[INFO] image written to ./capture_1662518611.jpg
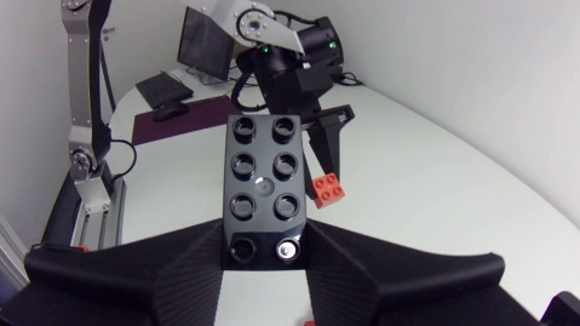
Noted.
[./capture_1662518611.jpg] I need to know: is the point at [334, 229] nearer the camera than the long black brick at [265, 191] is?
Yes
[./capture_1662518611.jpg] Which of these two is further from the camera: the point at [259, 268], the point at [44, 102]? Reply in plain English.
When the point at [259, 268] and the point at [44, 102] are compared by camera distance, the farther is the point at [44, 102].
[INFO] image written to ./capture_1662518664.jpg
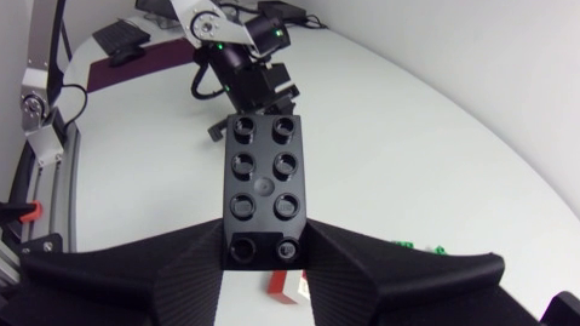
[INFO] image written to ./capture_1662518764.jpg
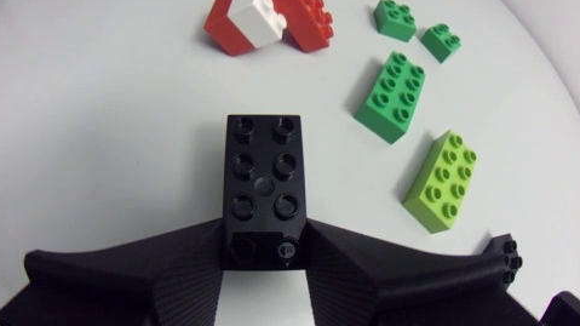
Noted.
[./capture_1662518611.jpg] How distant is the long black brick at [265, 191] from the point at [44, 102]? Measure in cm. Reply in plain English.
The vector from the point at [44, 102] to the long black brick at [265, 191] has a length of 239.3 cm.
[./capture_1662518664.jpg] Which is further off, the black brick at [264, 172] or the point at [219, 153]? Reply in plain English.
Comparing how far the black brick at [264, 172] and the point at [219, 153] are from the camera, the farther is the point at [219, 153].
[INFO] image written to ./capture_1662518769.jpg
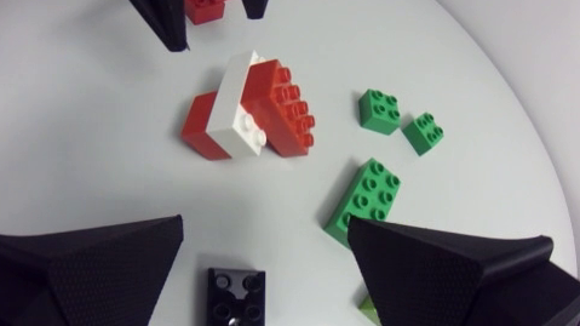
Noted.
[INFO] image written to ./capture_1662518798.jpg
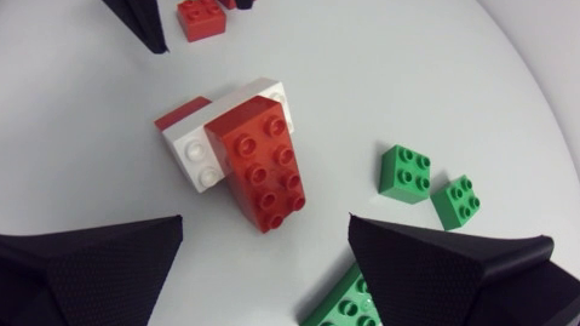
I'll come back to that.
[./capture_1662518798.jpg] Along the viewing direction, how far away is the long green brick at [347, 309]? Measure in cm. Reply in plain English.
The camera is separated from the long green brick at [347, 309] by 13.1 cm.
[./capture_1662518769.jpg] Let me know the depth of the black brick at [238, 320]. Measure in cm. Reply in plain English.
The distance between the lens and the black brick at [238, 320] is 12.6 cm.
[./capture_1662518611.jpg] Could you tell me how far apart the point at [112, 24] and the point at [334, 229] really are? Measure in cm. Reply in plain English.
The segment joining the point at [112, 24] and the point at [334, 229] has a length of 293.0 cm.
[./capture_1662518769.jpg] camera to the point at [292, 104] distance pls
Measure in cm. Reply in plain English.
By my estimate, the point at [292, 104] is 16.1 cm from the camera.
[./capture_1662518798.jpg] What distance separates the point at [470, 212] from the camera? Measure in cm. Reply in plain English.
The scene depth at the point at [470, 212] is 17.3 cm.
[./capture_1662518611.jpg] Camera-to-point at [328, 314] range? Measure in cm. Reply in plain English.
The point at [328, 314] appears at a camera distance of 7.1 cm.
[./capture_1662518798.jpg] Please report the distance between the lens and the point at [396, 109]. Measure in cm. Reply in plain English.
The scene depth at the point at [396, 109] is 21.7 cm.
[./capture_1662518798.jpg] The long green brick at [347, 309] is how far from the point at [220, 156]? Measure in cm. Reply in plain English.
A straight line from the point at [220, 156] to the long green brick at [347, 309] would be 10.3 cm long.
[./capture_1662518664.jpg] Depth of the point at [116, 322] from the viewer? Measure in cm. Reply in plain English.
The estimated depth of the point at [116, 322] from the camera is 3.2 cm.
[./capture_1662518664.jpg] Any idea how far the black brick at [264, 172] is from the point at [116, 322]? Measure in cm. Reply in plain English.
As the crow flies, the black brick at [264, 172] to the point at [116, 322] is 8.4 cm.
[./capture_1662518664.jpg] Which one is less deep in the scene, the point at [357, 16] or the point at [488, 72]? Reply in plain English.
Of the point at [357, 16] and the point at [488, 72], the shallower in depth is the point at [488, 72].
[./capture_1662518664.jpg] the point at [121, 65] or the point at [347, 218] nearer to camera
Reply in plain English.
Of the point at [121, 65] and the point at [347, 218], the shallower in depth is the point at [347, 218].
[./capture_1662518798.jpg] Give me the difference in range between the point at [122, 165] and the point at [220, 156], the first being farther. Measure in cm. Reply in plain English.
Relative to the camera, the point at [122, 165] is deeper than the point at [220, 156] by 2.9 cm.
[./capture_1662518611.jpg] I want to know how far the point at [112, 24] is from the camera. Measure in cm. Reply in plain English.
Relative to the camera, the point at [112, 24] sits at a depth of 202.3 cm.
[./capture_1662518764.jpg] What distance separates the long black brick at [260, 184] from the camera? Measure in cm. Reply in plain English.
By my estimate, the long black brick at [260, 184] is 10.8 cm from the camera.
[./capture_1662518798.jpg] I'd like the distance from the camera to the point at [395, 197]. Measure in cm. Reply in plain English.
The z-distance from the camera to the point at [395, 197] is 18.1 cm.
